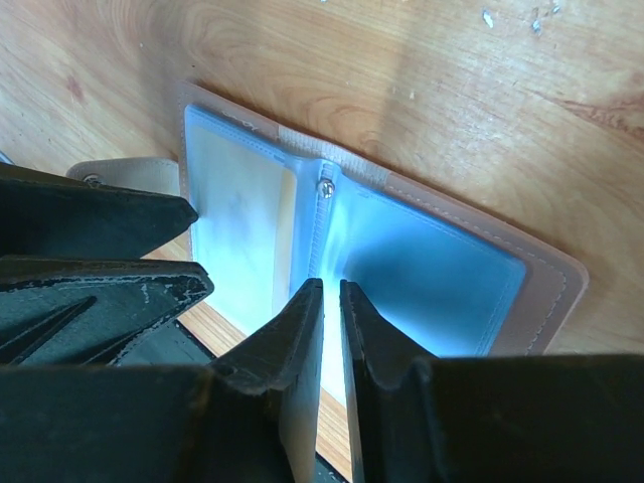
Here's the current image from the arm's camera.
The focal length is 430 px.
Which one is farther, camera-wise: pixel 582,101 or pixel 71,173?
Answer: Pixel 71,173 is further.
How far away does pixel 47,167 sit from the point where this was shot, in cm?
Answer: Somewhere near 32 cm.
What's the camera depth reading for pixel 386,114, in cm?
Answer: 12 cm, roughly.
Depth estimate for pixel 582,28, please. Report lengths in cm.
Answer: 9 cm.
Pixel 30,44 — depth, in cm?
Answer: Roughly 26 cm.
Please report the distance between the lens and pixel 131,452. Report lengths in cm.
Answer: Roughly 3 cm from the viewpoint.
